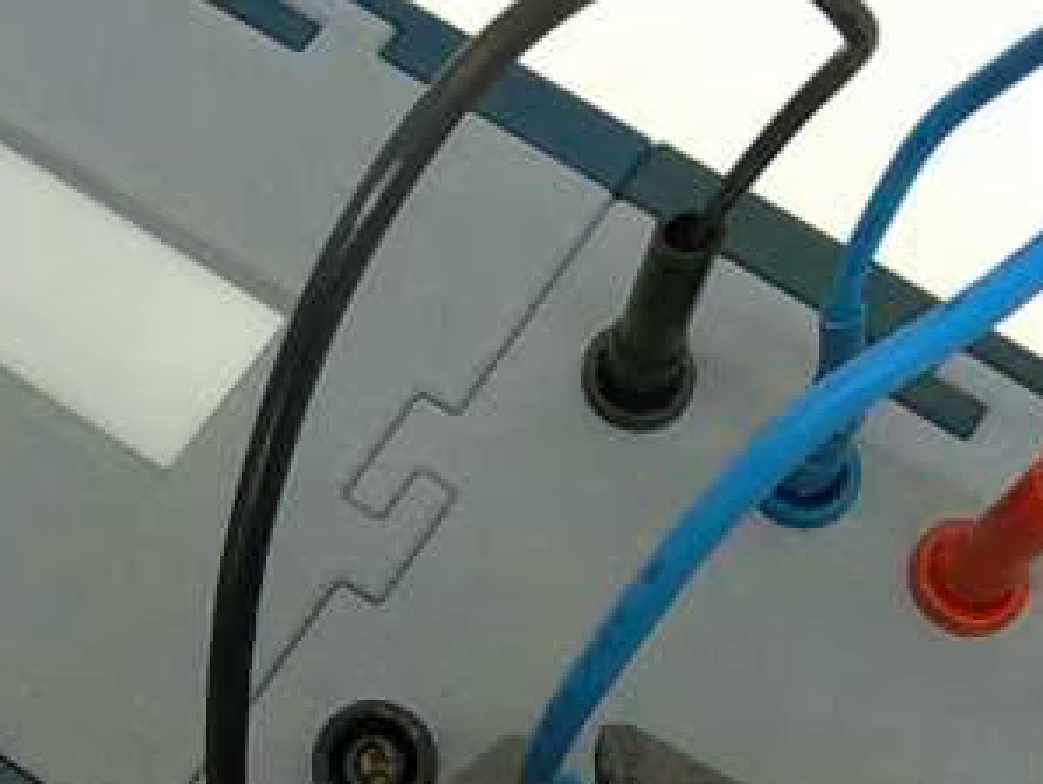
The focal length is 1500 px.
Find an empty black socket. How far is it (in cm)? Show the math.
Position in the image: (372, 757)
Endpoints: (313, 763), (435, 763)
Size in the image = 435 − 313 = 122 px
Real size ≈ 1.3 cm
Distance = focal length × real size ÷ size in the image = 1500 × 1.3 ÷ 122 = 16.0 cm
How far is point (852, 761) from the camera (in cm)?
16.8
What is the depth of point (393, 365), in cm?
18.1
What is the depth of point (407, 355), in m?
0.181
